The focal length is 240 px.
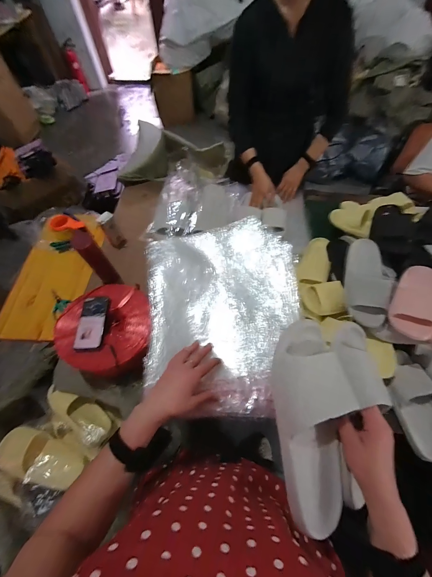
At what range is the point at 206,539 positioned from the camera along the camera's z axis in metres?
0.237

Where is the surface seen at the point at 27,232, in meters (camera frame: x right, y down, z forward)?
(-0.912, -0.272, 1.152)

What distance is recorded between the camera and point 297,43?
81.6cm

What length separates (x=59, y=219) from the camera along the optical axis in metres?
1.025

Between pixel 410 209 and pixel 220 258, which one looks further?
pixel 410 209

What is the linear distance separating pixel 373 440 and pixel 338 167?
256.3cm

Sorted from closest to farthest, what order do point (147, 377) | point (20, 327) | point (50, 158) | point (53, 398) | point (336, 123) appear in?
point (147, 377) → point (53, 398) → point (20, 327) → point (336, 123) → point (50, 158)

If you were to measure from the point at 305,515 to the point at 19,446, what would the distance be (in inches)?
29.57

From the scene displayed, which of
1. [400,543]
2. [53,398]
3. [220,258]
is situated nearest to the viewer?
[400,543]

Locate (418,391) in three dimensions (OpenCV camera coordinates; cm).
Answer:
(59.0, 29.8, 69.5)

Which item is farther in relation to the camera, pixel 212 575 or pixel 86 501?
pixel 86 501

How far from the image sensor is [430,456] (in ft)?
2.068

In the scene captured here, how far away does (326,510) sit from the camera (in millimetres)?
337

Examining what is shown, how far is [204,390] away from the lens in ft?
1.489

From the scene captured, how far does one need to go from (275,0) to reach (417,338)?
43.40 inches

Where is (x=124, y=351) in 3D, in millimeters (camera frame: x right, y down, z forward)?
(-258, 178, 675)

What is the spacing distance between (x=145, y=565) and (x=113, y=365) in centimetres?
51.4

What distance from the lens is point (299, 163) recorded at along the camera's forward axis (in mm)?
1050

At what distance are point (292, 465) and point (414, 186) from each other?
1.476m

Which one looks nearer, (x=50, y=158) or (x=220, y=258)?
(x=220, y=258)

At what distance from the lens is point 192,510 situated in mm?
269

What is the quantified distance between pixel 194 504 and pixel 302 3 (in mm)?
1270

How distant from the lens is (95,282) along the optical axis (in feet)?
3.101
